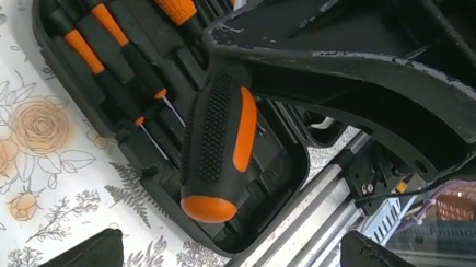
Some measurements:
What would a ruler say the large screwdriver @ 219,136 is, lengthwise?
Approx. 70 millimeters

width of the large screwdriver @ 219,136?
Approx. 28 millimeters

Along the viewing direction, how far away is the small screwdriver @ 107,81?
Approx. 303 millimeters

